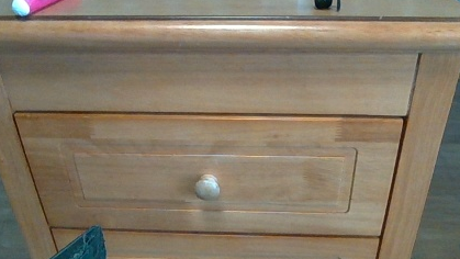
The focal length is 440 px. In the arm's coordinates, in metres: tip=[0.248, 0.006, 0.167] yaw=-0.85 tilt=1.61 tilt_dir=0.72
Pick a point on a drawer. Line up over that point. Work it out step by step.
Drawer: at (110, 181)
Where the gripper would land: below the image
Offset right in the image: about -0.157 m
Offset up in the image: about 0.320 m
Image right, in the arm's axes = (cos(yaw), sin(yaw)) = (cos(-0.85), sin(-0.85)) = (0.660, -0.751)
Image up, in the arm's axes = (-sin(yaw), cos(yaw)) = (0.751, 0.660)
Move = offset right * image right + offset up * image up = -0.157 * (0.660, -0.751) + 0.320 * (0.751, 0.660) = (0.137, 0.329) m
Goal = tip + move = (0.248, 0.006) + (0.137, 0.329) = (0.385, 0.335) m
Length of the move = sqrt(0.137^2 + 0.329^2) = 0.356 m
Lined up before the move (within 0.02 m)? 0.356 >= 0.02, so no
